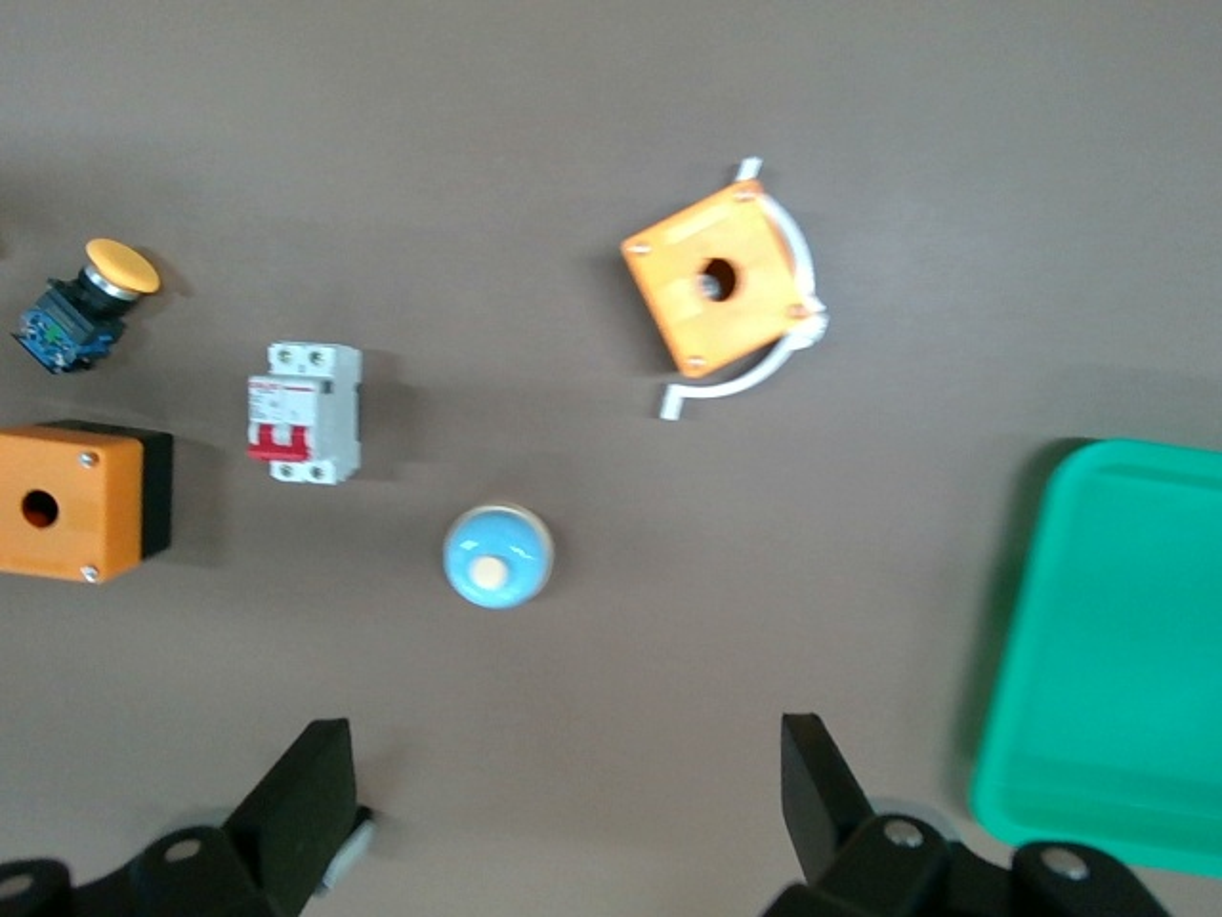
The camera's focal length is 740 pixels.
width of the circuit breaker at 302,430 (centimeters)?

Approx. 6.3 centimeters.

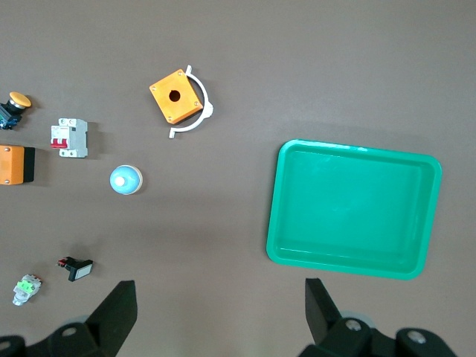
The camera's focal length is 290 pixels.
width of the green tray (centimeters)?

Approx. 33.3 centimeters.

